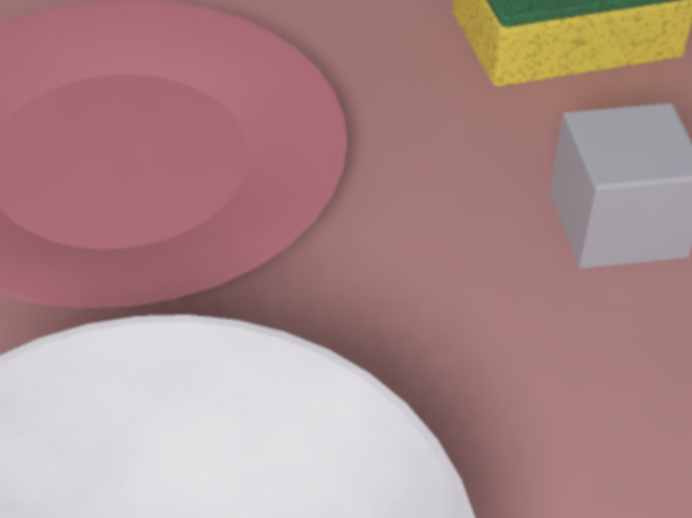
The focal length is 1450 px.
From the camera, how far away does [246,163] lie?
24.31 inches

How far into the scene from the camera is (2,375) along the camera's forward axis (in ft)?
1.523

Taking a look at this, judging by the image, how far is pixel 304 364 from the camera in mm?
474

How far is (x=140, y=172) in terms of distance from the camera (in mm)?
612

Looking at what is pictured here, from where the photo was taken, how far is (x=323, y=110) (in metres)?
0.627

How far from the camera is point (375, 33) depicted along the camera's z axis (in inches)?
27.18

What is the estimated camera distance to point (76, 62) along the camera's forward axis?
0.656m

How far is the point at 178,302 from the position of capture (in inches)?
22.28

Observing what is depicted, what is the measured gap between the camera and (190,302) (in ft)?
1.857
